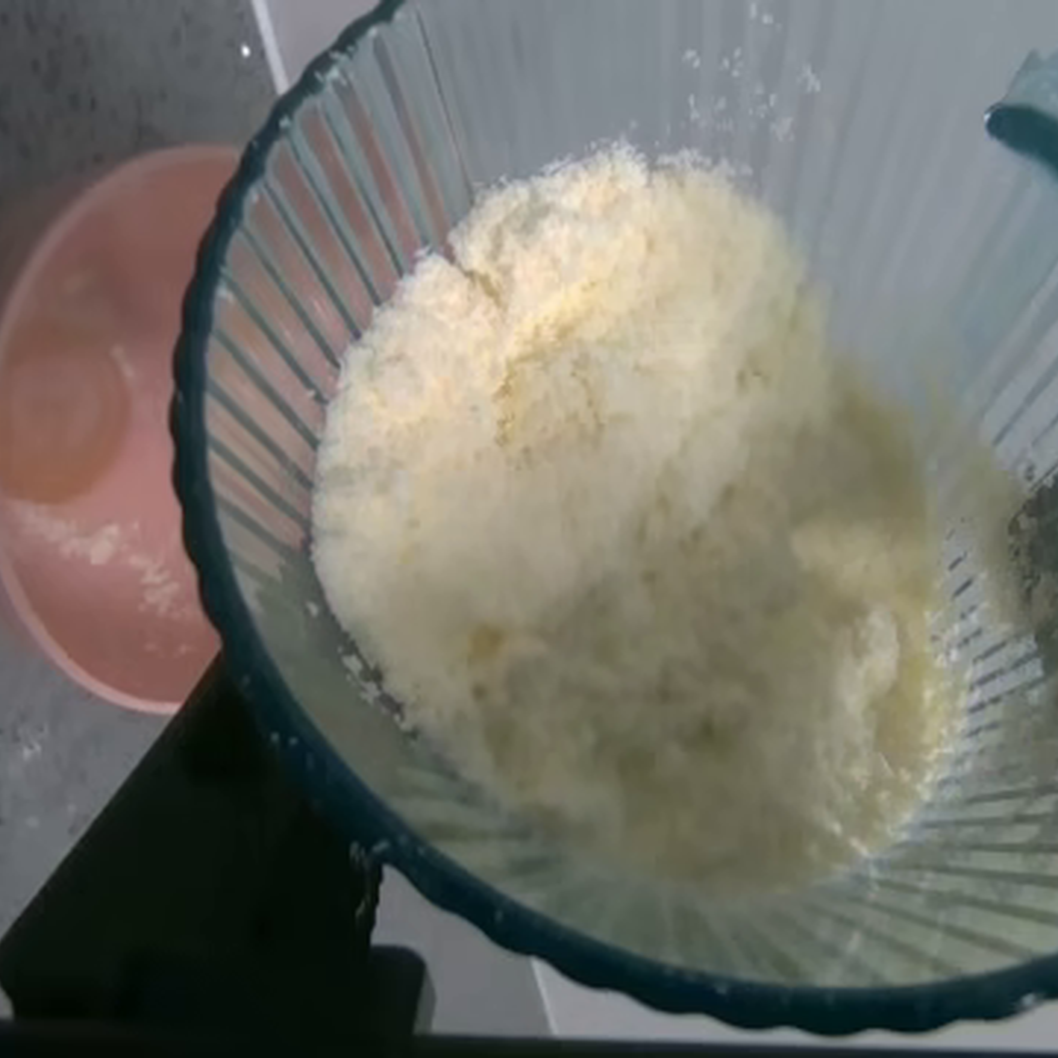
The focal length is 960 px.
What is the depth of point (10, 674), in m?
0.28
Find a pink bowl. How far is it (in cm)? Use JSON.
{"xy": [77, 380], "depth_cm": 28.0}
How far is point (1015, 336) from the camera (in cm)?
11.1
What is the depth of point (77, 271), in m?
0.26
